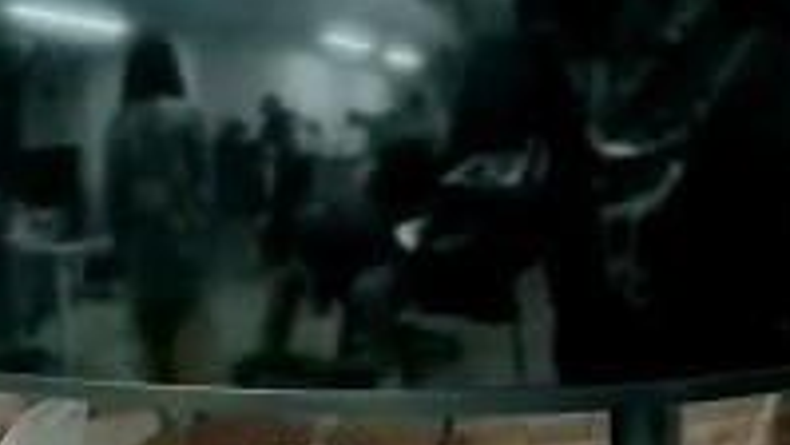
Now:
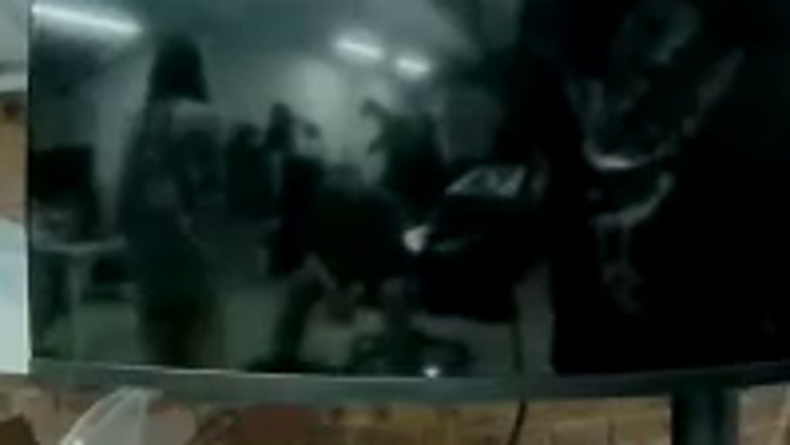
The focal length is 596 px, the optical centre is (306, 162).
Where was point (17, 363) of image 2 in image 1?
out of view
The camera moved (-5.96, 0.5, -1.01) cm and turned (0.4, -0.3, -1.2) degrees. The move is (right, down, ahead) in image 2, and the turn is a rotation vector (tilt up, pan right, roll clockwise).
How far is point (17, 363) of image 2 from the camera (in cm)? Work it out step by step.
Same point in image 1: out of view, so can't triangulate
Depth ≈ 42.5 cm
